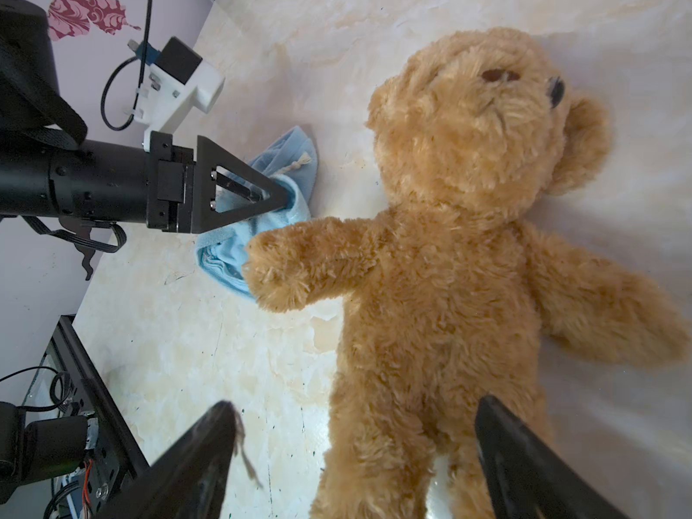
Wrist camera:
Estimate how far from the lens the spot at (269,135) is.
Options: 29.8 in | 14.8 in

14.8 in

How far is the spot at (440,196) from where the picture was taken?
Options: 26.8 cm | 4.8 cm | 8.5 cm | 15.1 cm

15.1 cm

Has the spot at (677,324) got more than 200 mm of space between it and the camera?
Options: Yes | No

No

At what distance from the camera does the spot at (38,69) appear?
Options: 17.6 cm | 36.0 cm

17.6 cm

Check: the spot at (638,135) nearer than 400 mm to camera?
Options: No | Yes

Yes

